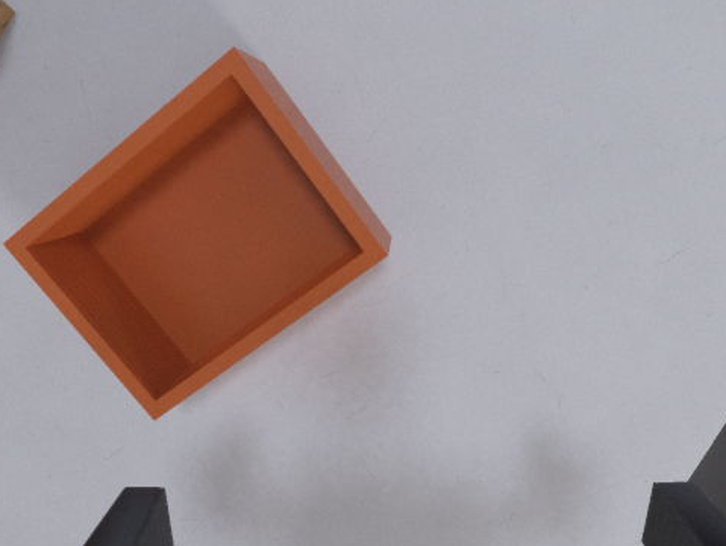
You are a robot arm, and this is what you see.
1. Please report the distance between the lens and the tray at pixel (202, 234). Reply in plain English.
Around 216 mm.
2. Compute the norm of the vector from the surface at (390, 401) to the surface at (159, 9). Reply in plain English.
Straight line: 170 mm.
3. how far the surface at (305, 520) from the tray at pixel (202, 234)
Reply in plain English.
131 mm or so.
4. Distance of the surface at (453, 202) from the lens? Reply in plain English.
Around 209 mm.
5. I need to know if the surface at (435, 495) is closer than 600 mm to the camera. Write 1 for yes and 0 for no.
1
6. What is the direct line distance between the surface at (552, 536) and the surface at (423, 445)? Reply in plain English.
~68 mm
